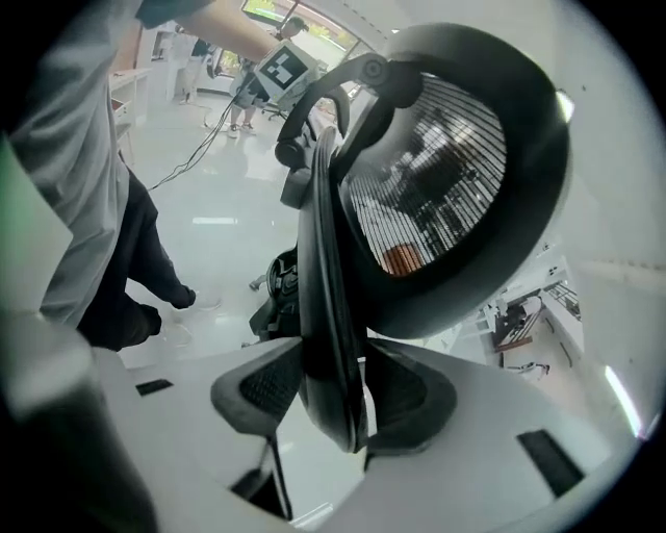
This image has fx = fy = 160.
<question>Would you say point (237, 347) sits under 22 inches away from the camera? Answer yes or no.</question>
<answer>No.</answer>
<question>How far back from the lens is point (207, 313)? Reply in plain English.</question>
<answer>Close to 33.2 inches.</answer>
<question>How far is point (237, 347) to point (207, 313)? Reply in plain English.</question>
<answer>Straight line: 11.7 inches.</answer>
